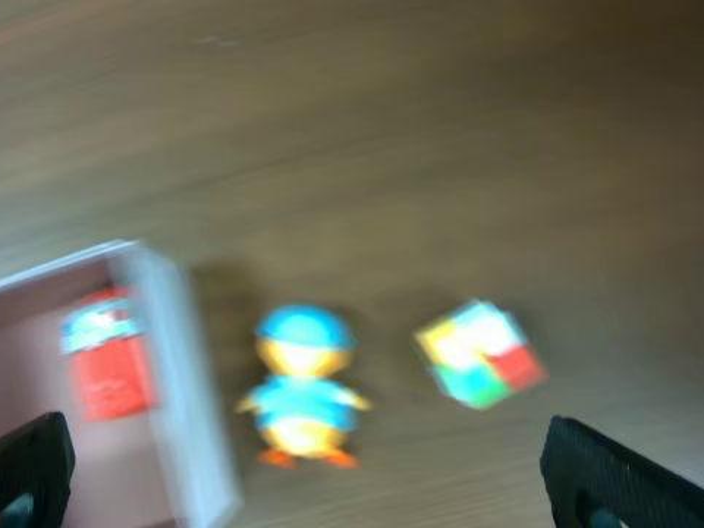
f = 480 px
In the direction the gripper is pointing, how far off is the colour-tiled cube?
18.4cm
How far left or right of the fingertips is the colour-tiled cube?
right by 10.6cm
